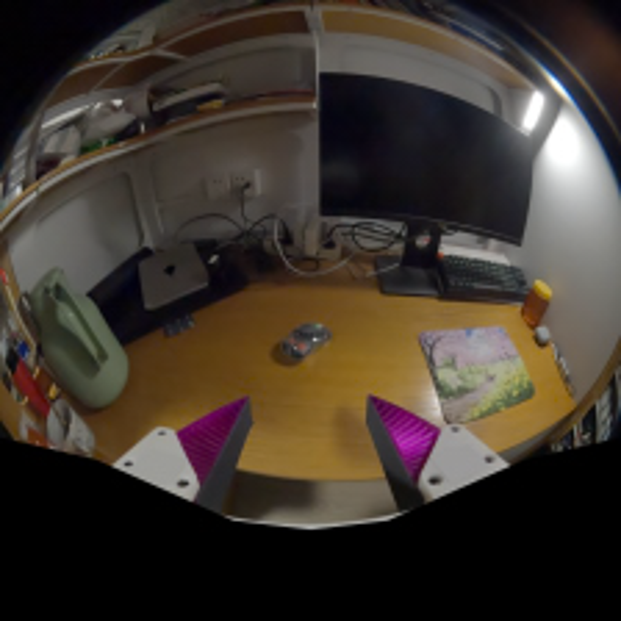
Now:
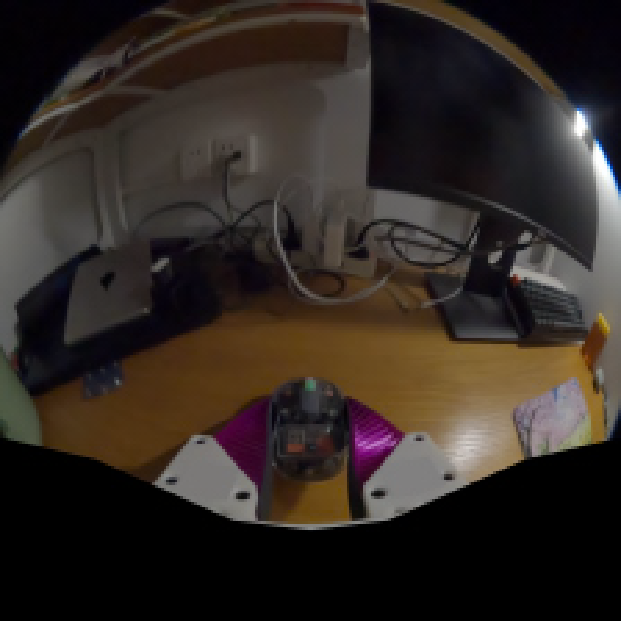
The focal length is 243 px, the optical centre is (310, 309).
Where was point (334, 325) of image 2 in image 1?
[310, 287]
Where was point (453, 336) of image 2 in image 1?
[382, 292]
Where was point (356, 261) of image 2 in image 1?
[327, 250]
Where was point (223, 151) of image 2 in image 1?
[237, 181]
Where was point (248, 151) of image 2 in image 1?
[254, 180]
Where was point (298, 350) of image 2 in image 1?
[290, 300]
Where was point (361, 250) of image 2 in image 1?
[330, 243]
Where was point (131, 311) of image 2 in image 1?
[196, 286]
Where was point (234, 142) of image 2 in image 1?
[244, 175]
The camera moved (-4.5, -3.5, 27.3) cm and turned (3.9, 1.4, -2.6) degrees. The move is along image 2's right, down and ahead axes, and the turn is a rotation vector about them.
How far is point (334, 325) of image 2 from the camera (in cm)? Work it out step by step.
Match in image 1: (310, 287)
Lens distortion: small
With the camera's turn undone = (310, 287) rotated by (-3.9, -1.4, 2.6) degrees = (305, 303)
Parallax in x = 305 − 334 = -29 px
Pixels from centre = 305 − 310 = -5 px
Depth = (focal length × move right − pixels from centre × move ahead) ÷ parallax = (243 × (-4.5) − (-5) × 27.3) ÷ (-29) = (-1093.5 − (-136.5)) ÷ (-29) = -957 ÷ (-29) = 33.0 cm
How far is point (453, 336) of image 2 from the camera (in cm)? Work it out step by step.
Match in image 1: (382, 292)
Lens distortion: too large to triangulate
Estimated depth ≈ 31.0 cm
